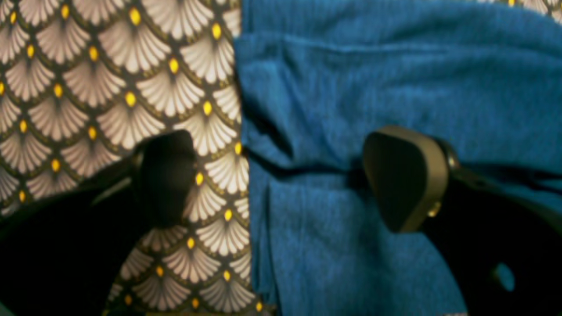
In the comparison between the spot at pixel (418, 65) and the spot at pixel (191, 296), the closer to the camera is the spot at pixel (418, 65).
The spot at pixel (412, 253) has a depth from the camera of 0.138m.
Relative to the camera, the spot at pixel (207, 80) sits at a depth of 0.126m.
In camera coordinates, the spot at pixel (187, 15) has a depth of 0.120m.
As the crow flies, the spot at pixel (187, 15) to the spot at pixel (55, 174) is 0.112m.
